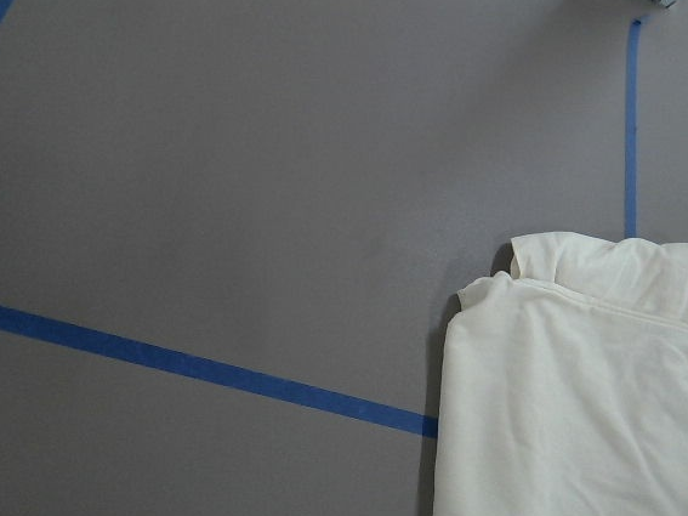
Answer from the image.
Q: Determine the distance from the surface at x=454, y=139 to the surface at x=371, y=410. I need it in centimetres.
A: About 17.5 cm.
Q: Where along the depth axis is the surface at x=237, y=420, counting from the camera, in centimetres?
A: About 26.3 cm.
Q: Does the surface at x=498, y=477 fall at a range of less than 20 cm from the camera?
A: No.
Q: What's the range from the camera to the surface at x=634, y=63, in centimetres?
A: About 42.9 cm.
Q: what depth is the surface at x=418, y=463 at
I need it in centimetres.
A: About 28.4 cm.
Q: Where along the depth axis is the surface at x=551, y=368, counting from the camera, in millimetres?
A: About 322 mm.
